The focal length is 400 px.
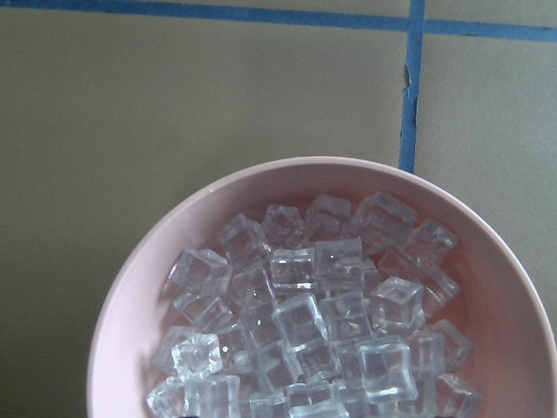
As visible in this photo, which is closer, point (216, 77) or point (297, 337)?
point (297, 337)

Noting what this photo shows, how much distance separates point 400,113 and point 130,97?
18.8 centimetres

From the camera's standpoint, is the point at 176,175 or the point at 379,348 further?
the point at 176,175

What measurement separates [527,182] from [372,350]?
16.7cm

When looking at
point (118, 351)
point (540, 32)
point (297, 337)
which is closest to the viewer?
point (118, 351)

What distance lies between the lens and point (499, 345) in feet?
0.656

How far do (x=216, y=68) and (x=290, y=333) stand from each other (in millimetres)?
184

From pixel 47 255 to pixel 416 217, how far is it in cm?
24.3

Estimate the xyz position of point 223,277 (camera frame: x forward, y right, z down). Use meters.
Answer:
(0.219, -0.031, 0.038)

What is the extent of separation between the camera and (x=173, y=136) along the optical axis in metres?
0.279

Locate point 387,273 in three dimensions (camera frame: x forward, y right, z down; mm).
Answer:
(215, 58, 35)

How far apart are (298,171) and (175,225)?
61 mm

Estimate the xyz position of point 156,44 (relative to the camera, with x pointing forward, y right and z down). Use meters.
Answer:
(0.283, -0.087, -0.114)

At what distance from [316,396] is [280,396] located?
18 mm

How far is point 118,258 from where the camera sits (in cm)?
27.6

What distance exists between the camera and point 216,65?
0.280 meters

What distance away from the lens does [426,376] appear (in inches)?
8.07

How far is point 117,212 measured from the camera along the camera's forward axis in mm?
277

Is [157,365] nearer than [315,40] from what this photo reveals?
Yes

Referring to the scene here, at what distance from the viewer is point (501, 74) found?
273 mm

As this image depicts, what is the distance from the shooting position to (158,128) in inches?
11.00

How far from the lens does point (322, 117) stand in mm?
276

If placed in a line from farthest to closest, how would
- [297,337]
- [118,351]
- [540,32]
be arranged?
[540,32]
[297,337]
[118,351]
